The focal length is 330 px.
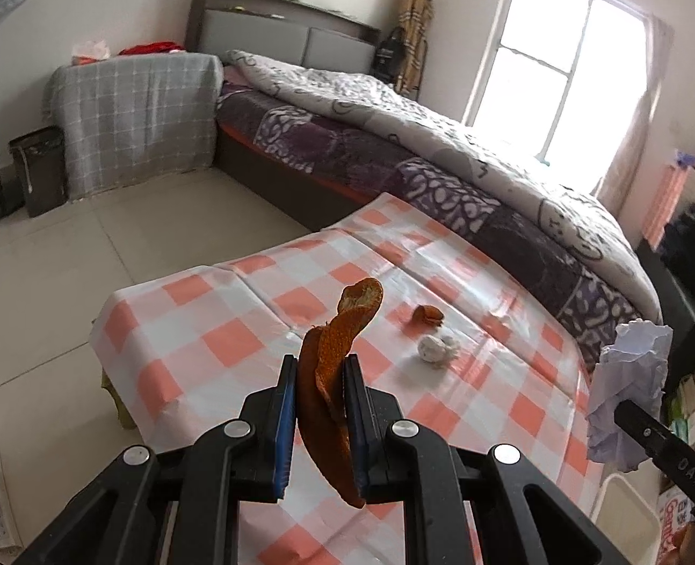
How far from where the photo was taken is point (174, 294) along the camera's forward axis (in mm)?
397

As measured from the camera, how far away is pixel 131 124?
3.075 ft

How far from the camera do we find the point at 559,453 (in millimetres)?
349

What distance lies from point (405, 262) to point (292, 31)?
1.78 meters

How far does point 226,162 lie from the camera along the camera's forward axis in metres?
1.30

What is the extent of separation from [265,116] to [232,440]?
3.948ft

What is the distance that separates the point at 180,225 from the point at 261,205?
1.069 ft

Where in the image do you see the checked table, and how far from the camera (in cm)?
[221, 326], 37.9 cm

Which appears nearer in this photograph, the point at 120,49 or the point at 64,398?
the point at 64,398

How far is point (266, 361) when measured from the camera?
0.36 meters

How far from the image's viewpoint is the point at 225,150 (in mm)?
1264

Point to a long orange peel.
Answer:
[331, 376]

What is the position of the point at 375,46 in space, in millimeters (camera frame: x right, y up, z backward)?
(255, 1844, -2117)

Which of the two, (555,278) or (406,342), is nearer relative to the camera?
(406,342)

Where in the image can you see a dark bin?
(38, 176)

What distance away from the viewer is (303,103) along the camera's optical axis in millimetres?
1085

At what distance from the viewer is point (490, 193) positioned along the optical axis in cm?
78.6

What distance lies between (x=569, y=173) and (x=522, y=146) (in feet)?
1.53

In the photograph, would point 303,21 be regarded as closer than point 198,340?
No

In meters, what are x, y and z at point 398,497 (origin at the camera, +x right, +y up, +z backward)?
(0.013, -0.049, -0.063)

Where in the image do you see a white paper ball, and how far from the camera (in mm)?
[438, 349], 413 mm
